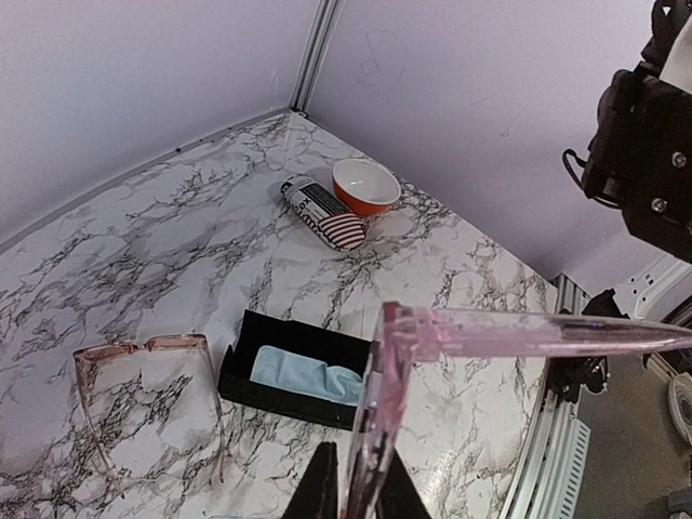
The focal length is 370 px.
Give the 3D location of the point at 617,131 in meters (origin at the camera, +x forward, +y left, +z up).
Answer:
(0.121, -0.114, 0.058)

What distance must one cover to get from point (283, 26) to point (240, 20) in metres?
0.123

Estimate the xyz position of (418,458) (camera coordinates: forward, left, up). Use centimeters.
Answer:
(37.1, -7.5, -21.7)

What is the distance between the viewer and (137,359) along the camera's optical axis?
0.341 meters

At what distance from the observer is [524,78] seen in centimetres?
55.5

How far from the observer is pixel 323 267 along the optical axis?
510 mm

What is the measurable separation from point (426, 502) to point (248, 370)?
24.5cm

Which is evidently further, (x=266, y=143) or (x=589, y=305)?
(x=266, y=143)

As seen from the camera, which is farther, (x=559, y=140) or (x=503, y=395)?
(x=559, y=140)

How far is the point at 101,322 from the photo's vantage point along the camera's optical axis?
0.348 metres

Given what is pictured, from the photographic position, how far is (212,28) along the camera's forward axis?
482 mm

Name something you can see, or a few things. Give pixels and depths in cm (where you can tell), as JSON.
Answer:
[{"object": "red bowl", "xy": [366, 186], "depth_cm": 61.3}, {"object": "wire-framed sunglasses", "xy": [175, 342]}, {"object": "open black case", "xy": [292, 367], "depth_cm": 38.5}, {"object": "lilac sunglasses", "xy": [395, 378]}]

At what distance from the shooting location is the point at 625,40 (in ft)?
1.359

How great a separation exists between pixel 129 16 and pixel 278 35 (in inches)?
13.16

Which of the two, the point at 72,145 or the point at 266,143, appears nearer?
the point at 72,145

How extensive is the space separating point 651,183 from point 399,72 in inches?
26.61

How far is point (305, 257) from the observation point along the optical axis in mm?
510

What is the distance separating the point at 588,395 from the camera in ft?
1.677
